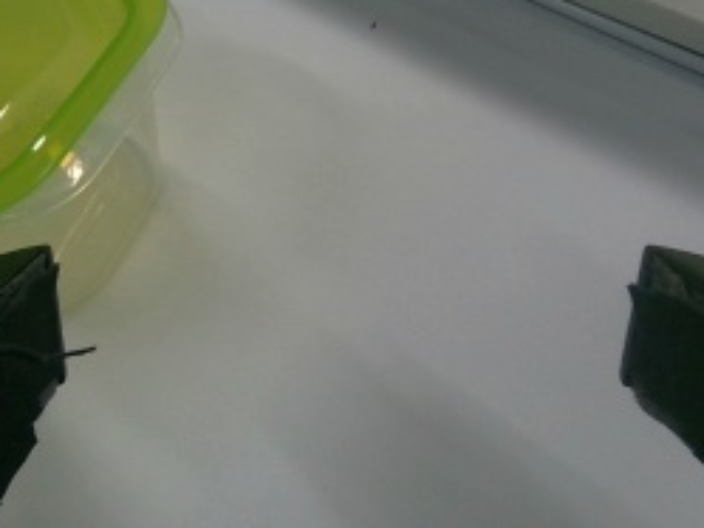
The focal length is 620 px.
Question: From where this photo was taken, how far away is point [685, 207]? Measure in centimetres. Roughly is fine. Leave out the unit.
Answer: 17

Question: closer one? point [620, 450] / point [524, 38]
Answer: point [620, 450]

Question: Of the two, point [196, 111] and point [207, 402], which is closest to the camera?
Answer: point [207, 402]

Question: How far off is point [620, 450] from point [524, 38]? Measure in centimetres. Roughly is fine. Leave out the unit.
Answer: 13

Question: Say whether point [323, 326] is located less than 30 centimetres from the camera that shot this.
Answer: Yes

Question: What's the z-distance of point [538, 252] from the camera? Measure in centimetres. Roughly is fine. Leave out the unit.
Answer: 16

